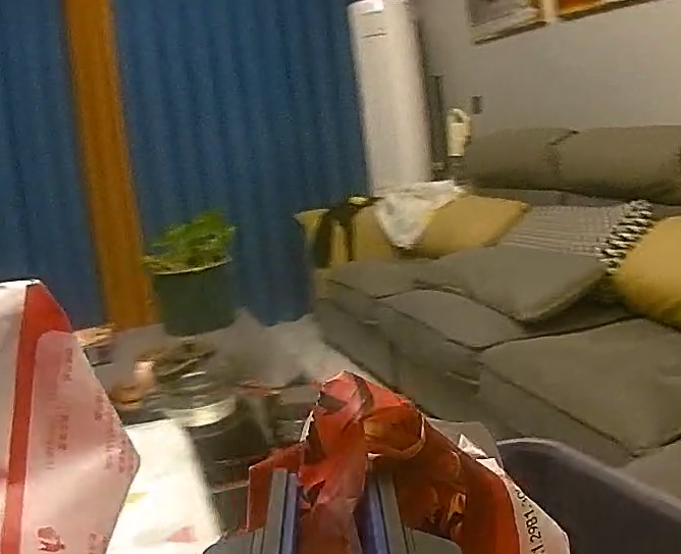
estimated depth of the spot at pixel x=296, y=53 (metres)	3.31
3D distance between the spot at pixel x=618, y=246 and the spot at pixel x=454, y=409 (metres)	0.68
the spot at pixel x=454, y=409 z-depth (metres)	1.71
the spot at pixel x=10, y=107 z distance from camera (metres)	2.82
